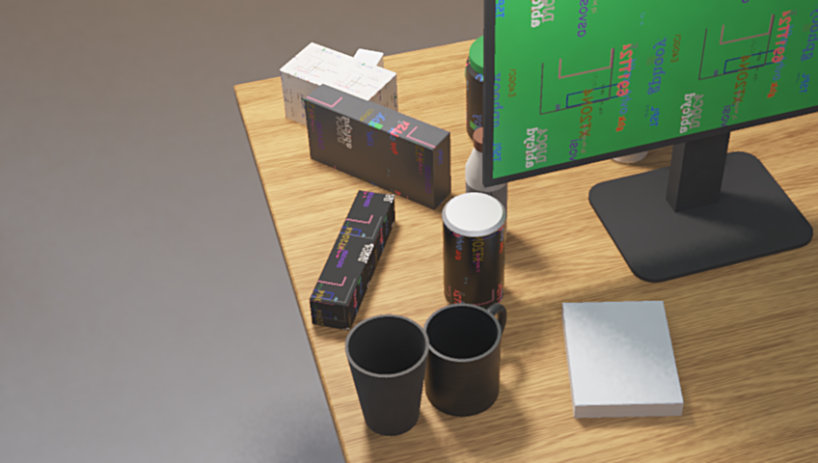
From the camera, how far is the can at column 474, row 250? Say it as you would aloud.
One hundred thirty-two centimetres.
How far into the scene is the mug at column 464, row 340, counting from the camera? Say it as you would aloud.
One hundred thirty-one centimetres.
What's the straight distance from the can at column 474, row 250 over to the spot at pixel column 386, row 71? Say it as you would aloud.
Thirty-six centimetres.
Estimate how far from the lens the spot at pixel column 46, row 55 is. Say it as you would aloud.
Three hundred eighteen centimetres.
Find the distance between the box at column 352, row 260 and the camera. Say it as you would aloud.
One hundred thirty-nine centimetres.
